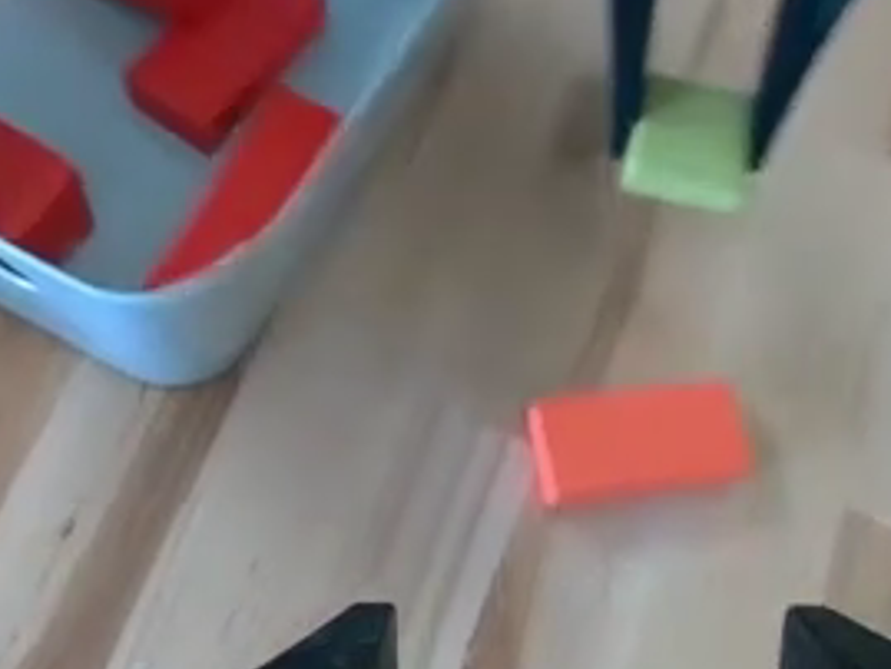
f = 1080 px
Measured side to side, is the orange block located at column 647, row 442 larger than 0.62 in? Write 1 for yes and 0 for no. 1
